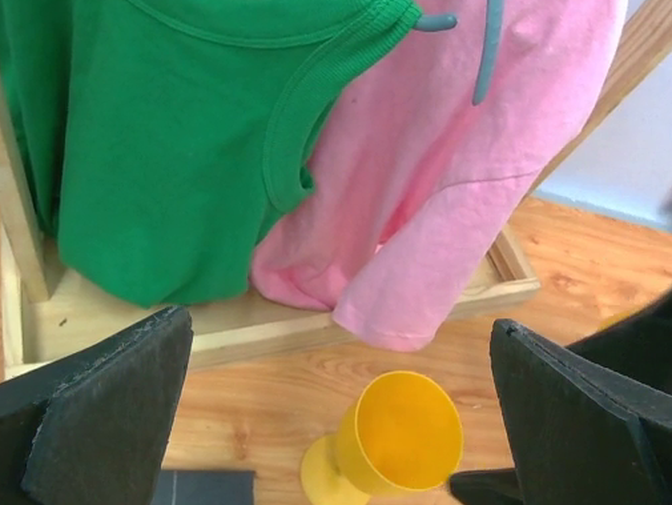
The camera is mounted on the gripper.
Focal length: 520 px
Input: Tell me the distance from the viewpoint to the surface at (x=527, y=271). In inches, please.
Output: 25.4
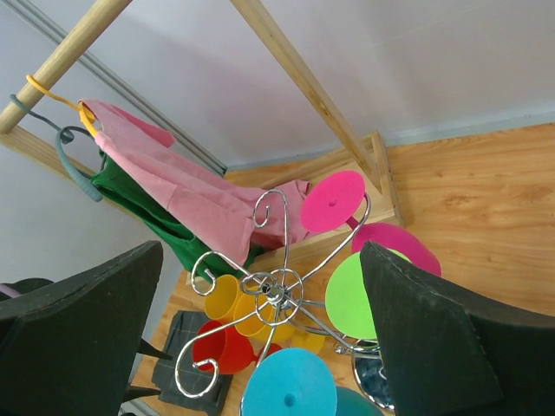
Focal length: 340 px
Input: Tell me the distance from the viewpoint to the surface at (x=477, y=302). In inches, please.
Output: 3.2
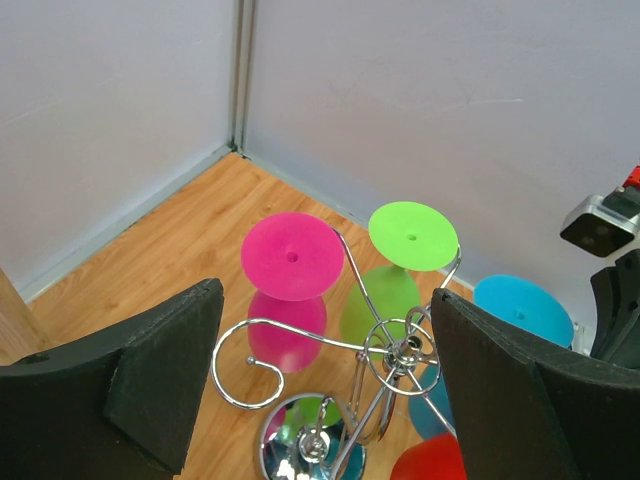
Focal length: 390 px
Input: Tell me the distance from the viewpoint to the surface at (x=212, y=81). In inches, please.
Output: 28.2
